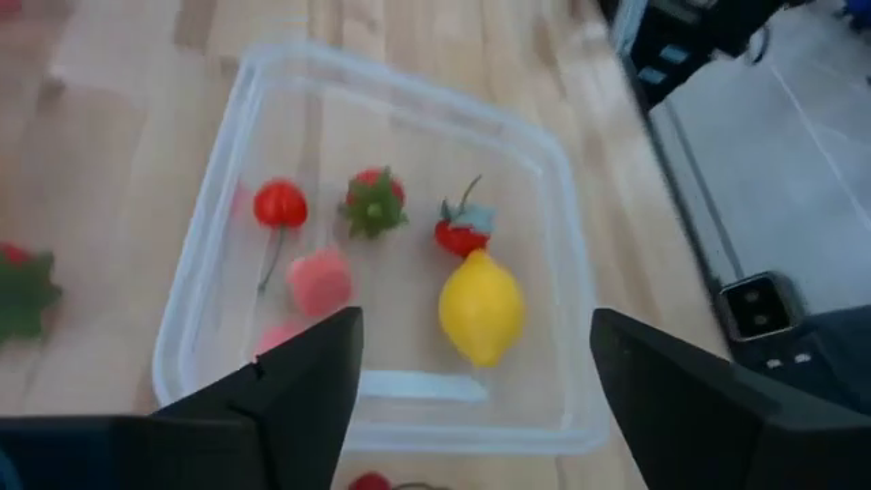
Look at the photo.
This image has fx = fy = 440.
would the lemon be more than 9 centimeters across
Reply YES or NO. Answer: NO
How wide must the gripper open to fit around the strawberry located at 370,210, in cm? Round it. Answer: 3
